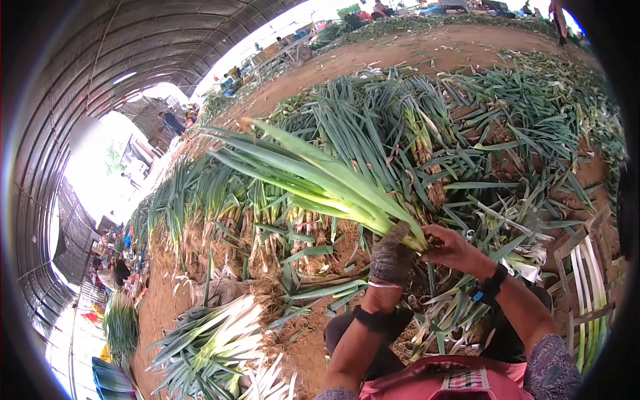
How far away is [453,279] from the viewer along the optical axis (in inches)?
22.91

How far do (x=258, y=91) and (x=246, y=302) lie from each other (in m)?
4.47

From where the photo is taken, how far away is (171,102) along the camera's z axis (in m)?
8.08

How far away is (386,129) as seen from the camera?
1113 mm

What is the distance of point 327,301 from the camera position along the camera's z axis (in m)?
0.83

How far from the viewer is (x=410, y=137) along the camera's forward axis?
92.5 centimetres

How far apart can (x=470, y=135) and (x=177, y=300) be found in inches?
102.44

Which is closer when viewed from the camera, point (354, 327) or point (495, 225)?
point (354, 327)

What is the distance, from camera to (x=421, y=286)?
26.37 inches

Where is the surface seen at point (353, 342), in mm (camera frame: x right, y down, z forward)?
(52, 223, 287)

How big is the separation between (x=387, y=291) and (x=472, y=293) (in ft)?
0.62

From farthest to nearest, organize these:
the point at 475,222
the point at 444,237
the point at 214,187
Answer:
the point at 214,187, the point at 475,222, the point at 444,237

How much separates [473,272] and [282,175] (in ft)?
1.33

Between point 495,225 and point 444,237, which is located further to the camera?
point 495,225

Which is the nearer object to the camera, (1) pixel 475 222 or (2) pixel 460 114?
(1) pixel 475 222

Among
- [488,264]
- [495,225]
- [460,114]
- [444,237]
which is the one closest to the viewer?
[488,264]

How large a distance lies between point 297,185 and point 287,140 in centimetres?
9.1

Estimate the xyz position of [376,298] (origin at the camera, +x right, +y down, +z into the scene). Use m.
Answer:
(0.088, 0.146, 0.303)

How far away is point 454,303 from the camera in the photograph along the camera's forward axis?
1.744 ft

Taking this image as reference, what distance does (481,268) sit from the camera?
252 millimetres

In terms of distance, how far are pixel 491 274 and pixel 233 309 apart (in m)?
1.02

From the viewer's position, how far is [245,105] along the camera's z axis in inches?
144.91

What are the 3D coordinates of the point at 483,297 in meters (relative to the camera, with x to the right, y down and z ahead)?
(0.311, 0.172, 0.275)
